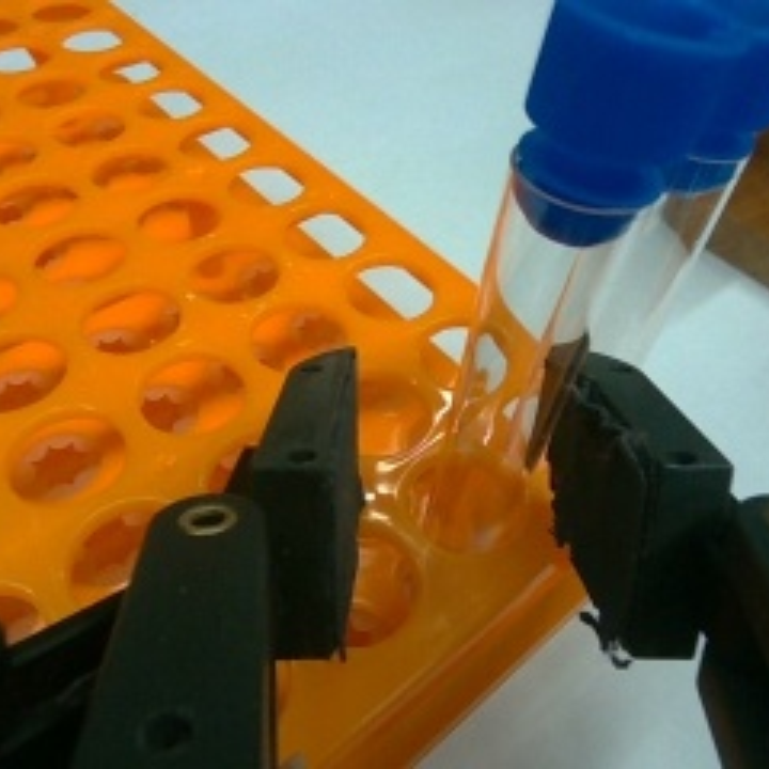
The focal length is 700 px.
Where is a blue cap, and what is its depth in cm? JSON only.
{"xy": [636, 56], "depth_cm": 5.3}
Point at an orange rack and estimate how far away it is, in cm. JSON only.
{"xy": [43, 257], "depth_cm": 14.4}
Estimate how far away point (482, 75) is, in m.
0.309
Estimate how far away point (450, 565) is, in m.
0.104
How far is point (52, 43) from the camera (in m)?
0.202
